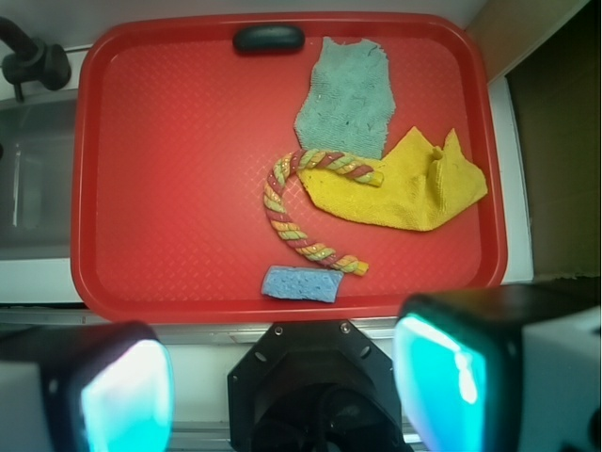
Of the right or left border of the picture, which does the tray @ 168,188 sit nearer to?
left
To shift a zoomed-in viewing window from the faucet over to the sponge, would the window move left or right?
right
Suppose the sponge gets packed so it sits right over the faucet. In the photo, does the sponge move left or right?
left
